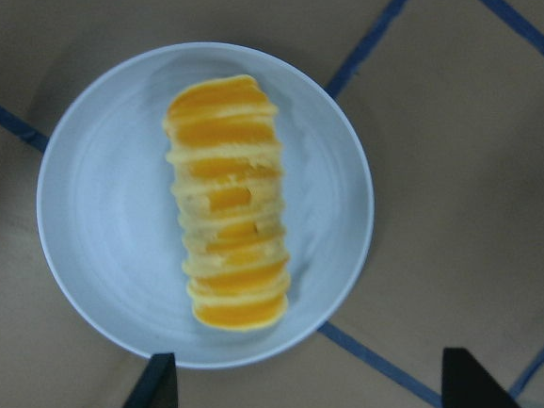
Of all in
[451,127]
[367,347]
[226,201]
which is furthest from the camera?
[367,347]

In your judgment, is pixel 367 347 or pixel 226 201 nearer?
pixel 226 201

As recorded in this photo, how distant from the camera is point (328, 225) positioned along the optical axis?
0.289m

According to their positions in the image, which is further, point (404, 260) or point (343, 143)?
point (404, 260)

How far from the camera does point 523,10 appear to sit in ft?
0.915

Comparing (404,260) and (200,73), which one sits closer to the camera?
(200,73)

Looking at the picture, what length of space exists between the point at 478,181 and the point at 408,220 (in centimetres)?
5.4

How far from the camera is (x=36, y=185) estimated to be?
282 millimetres

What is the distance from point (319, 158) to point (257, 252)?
77mm

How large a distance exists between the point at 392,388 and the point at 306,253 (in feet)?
0.392

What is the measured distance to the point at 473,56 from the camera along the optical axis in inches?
11.08

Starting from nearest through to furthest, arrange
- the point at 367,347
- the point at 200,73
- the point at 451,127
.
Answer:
the point at 200,73
the point at 451,127
the point at 367,347

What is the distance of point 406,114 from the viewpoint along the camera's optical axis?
0.285 metres

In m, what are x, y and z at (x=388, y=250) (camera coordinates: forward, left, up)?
(0.298, -0.079, -0.031)

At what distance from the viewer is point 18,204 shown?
0.283 meters

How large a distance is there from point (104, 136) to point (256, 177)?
0.100 metres

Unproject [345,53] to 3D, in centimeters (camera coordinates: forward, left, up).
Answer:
(27.8, -4.7, 9.6)

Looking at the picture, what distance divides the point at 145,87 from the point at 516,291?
28.4 cm

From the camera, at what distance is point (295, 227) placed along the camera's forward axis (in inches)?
11.46

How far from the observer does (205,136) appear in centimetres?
23.6

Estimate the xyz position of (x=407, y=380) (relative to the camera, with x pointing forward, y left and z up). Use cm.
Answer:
(31.3, -9.7, -12.6)

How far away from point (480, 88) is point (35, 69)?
28.3 centimetres

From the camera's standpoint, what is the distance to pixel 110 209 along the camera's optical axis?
0.921 feet
